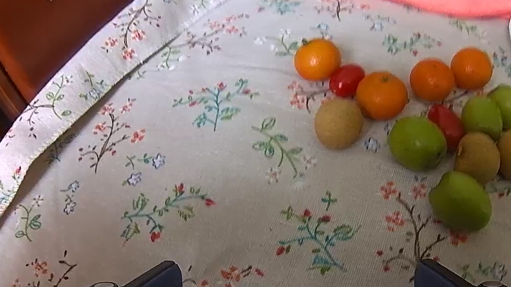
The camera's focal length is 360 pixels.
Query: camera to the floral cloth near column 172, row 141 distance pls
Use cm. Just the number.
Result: 21.7
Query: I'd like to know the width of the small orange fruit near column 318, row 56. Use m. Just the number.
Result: 0.031
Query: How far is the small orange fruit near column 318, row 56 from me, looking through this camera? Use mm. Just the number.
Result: 225
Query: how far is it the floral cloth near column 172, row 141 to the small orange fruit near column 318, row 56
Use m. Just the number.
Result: 0.109
